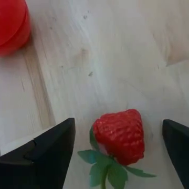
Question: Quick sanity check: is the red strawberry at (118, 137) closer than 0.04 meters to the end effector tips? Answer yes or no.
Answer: yes

